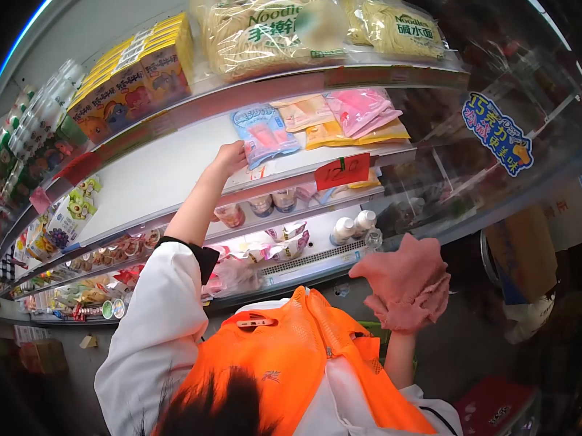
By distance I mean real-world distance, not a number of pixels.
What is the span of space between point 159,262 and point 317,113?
50.3 cm

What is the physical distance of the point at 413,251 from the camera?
31.7cm

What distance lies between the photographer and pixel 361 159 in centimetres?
53.1

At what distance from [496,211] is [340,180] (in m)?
0.420

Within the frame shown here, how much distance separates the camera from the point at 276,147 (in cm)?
53.2

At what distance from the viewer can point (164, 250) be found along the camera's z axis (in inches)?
11.24

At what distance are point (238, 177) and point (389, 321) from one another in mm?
453

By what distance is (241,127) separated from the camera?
55.6 centimetres

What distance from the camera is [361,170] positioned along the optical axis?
1.838ft

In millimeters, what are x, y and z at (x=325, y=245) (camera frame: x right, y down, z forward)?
(165, 131, 1055)

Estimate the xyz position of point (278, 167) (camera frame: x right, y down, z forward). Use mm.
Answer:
(-33, -124, 541)

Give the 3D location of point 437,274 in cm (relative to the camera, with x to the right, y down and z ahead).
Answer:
(25.6, 10.2, 32.4)

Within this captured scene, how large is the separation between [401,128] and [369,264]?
388 millimetres

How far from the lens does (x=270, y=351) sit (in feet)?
0.960

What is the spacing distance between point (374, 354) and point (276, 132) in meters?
0.597

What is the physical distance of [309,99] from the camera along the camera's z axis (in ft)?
1.821

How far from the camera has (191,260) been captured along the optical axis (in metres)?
0.299

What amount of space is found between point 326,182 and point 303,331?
0.366m
